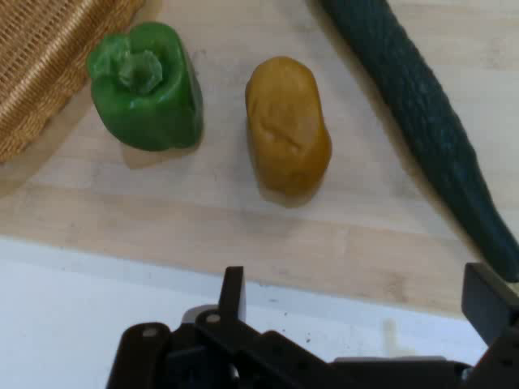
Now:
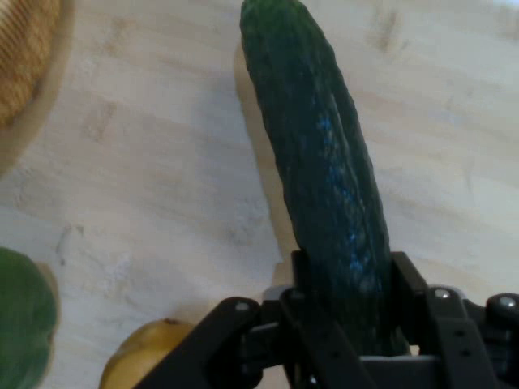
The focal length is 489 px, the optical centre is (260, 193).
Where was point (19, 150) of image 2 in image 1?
[154, 17]
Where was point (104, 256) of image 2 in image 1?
[223, 64]
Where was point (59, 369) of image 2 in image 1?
[210, 135]
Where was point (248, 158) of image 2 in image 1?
out of view
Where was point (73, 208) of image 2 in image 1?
[196, 41]
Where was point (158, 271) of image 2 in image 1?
[260, 62]
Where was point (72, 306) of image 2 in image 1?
[210, 97]
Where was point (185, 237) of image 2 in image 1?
[272, 39]
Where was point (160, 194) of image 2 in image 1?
[250, 18]
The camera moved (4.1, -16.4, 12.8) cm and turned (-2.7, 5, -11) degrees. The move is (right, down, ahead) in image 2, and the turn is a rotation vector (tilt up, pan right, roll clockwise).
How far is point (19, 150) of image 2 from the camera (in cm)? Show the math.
Match in image 1: (154, 17)
Lens distortion: small
Without the rotation = (154, 17) rotated by (2.7, -5, 11) degrees = (146, -35)
Parallax in y = -35 - 150 = -185 px
Pixels from centre = -35 - 193 = -228 px
Depth = (focal length × move down - pixels from centre × move ahead) / parallax = (489 × (-16.4) - (-228) × 12.8) / (-185) = (-8019.6 - (-2918.4)) / (-185) = -5101.2 / (-185) = 27.6 cm
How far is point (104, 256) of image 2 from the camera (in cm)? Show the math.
Match in image 1: (223, 64)
Lens distortion: small
Without the rotation = (223, 64) rotated by (2.7, -5, 11) degrees = (207, 29)
Parallax in y = 29 - 256 = -227 px
Pixels from centre = 29 - 193 = -164 px
Depth = (focal length × move down - pixels from centre × move ahead) / parallax = (489 × (-16.4) - (-164) × 12.8) / (-227) = (-8019.6 - (-2099.2)) / (-227) = -5920.4 / (-227) = 26.1 cm
